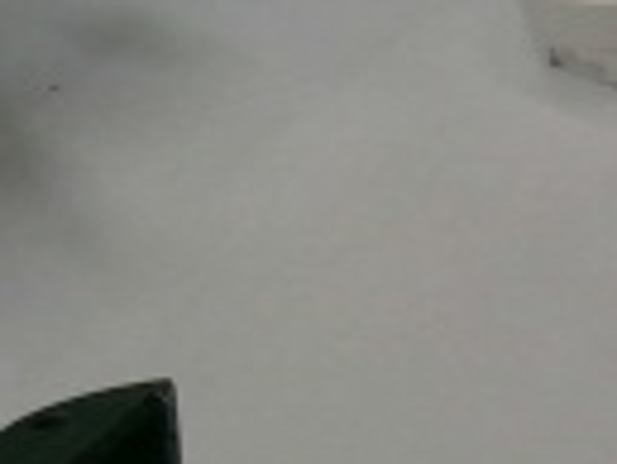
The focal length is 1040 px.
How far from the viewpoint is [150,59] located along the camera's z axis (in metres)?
0.42

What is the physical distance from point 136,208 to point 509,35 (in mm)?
127

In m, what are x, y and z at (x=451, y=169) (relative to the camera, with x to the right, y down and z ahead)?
(0.040, -0.017, 0.290)

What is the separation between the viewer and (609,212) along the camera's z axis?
0.818 feet

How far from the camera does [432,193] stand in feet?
0.94

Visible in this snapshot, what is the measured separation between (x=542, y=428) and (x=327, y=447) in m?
0.05

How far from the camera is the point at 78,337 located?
31.4cm

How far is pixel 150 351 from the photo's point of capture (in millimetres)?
294

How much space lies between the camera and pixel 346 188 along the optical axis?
305 mm

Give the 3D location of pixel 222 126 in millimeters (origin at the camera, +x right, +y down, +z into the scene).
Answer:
(-25, -34, 362)

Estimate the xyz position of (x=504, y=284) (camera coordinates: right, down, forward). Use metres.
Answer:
(0.047, 0.012, 0.248)

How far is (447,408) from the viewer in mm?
230

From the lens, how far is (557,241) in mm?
251

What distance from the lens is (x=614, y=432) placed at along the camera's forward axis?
0.665ft
